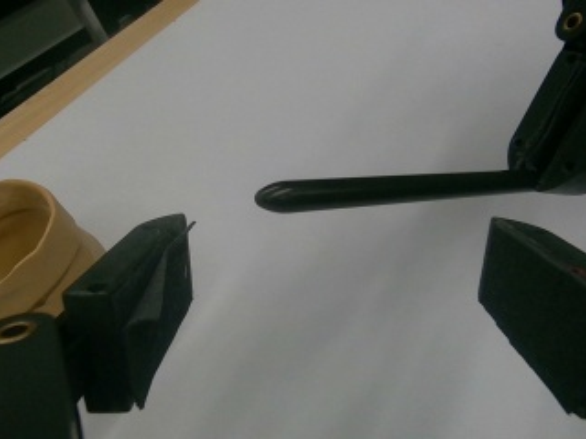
What distance is the point at (19, 61) from the camera at? Answer in a sentence.
Seen from the camera, the point at (19, 61) lies at a depth of 142.5 centimeters.

By what amount is the point at (418, 149) deeper than the point at (559, 335)? Answer in a sentence.
The extra depth of the point at (418, 149) over the point at (559, 335) is 19.2 centimeters.

What's the camera's distance to the point at (440, 419)? Answer in a sentence.
Relative to the camera, the point at (440, 419) sits at a depth of 16.8 centimeters.

Compute the depth of the point at (119, 363) in camera coordinates. Answer in a sentence.
In this image, the depth of the point at (119, 363) is roughly 6.7 centimeters.

Find the real distance, not the image one, between the point at (442, 335) and the point at (19, 61). Answer in a sentence.
Between the point at (442, 335) and the point at (19, 61), the distance is 173.9 centimeters.

How long would a straight line from the point at (559, 335) to the point at (119, 363) be? Answer in a sentence.
The segment joining the point at (559, 335) and the point at (119, 363) has a length of 7.9 centimeters.

What's the range from the camera to the point at (129, 370)? Answer in a sentence.
Along the camera's viewing axis, the point at (129, 370) is 6.8 centimeters out.

